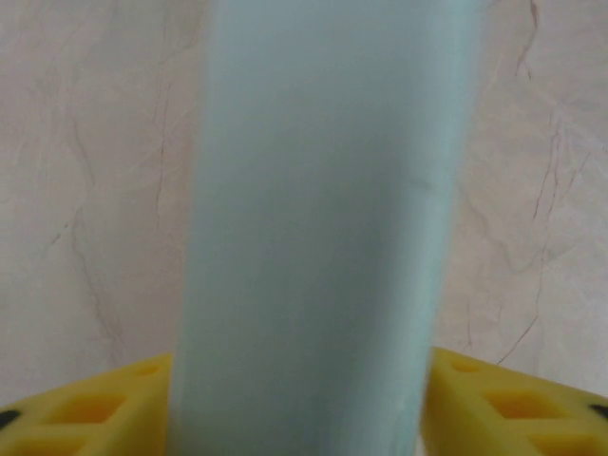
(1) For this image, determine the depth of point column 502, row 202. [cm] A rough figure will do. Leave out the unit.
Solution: 14
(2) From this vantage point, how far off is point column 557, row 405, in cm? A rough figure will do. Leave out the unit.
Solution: 6
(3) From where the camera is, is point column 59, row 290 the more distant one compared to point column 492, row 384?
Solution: yep
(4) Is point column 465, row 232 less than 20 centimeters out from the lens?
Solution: yep
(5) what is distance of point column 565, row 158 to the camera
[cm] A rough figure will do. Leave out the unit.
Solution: 13
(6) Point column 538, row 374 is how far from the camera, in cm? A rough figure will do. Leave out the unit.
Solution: 14
